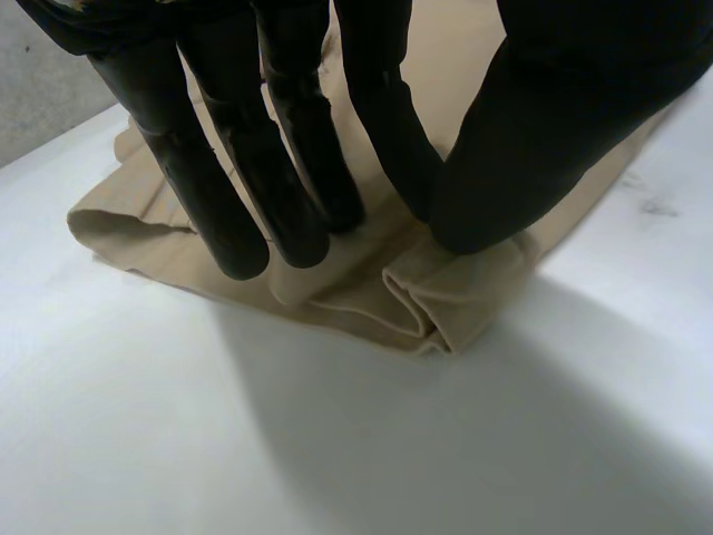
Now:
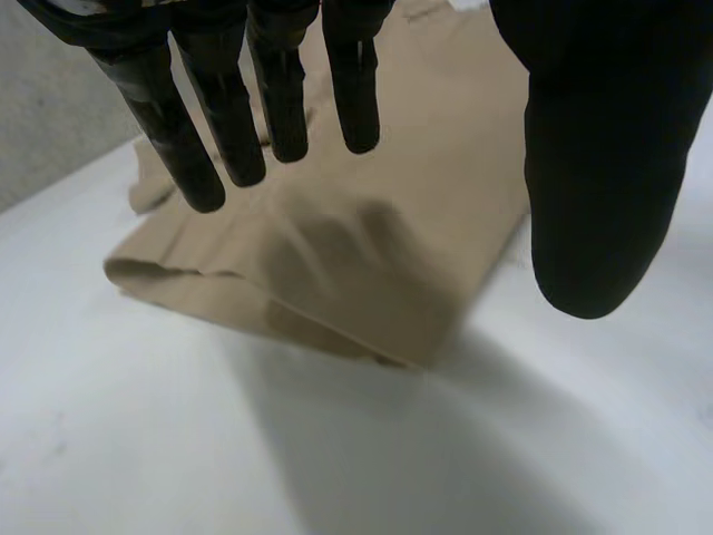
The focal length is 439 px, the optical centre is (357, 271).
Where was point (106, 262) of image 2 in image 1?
[71, 215]
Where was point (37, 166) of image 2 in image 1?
[26, 123]
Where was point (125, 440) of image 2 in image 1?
[68, 462]
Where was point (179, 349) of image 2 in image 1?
[157, 331]
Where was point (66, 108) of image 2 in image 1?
[57, 57]
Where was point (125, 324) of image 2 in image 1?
[92, 296]
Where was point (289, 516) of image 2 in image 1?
out of view
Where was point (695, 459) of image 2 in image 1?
out of view
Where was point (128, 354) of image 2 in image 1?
[91, 336]
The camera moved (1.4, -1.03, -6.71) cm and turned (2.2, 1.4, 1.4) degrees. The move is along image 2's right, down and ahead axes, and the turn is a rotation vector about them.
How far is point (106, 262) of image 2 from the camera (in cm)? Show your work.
Same point in image 1: (71, 215)
Lens distortion: small
Without the rotation = (71, 215) rotated by (-2.2, -1.4, -1.4) degrees = (56, 238)
Parallax in x = 56 - 106 = -50 px
Pixels from centre = 56 - 357 = -301 px
Depth = (focal length * move right - pixels from centre * move ahead) / parallax = (439 * 1.4 - (-301) * (-6.71)) / (-50) = (614.6 - 2019.71) / (-50) = -1405.11 / (-50) = 28.1 cm
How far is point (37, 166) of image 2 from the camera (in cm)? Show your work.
Same point in image 1: (26, 123)
Lens distortion: small
Without the rotation = (26, 123) rotated by (-2.2, -1.4, -1.4) degrees = (10, 147)
Parallax in x = 10 - 37 = -27 px
Pixels from centre = 10 - 357 = -347 px
Depth = (focal length * move right - pixels from centre * move ahead) / parallax = (439 * 1.4 - (-347) * (-6.71)) / (-27) = (614.6 - 2328.37) / (-27) = -1713.77 / (-27) = 63.5 cm
